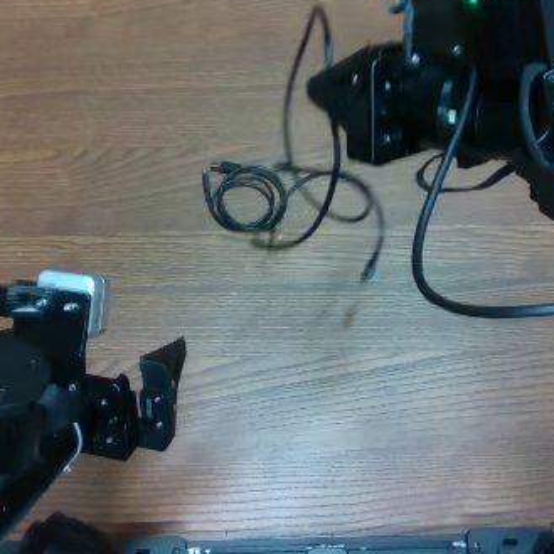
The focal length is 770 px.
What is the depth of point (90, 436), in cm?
51.5
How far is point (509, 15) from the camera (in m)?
0.377
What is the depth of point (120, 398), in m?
0.503
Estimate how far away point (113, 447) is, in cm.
52.3
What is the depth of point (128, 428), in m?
0.515
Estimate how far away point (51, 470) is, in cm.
47.1
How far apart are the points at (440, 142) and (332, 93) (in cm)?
11.7
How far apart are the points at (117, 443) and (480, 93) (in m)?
0.325
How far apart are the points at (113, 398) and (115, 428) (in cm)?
2.5
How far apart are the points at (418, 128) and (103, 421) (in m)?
0.282
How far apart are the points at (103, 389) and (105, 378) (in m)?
0.008
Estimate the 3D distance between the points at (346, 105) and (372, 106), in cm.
8.5
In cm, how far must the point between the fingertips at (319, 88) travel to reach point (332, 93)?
1.3
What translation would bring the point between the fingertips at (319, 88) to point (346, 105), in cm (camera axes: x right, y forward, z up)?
1.8, -1.9, -1.6
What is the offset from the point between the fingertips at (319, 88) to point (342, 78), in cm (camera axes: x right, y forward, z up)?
1.4, -4.0, -0.2
